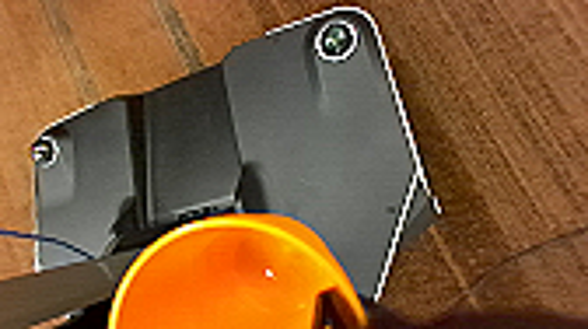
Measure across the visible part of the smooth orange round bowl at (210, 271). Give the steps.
True size ≈ 7.9 cm
Endpoints: (127, 271), (341, 271)
Apparent size = 341 − 127 = 214 px
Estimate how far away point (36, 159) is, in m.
0.55
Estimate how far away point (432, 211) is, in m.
0.39
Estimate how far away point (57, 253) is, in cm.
52.6
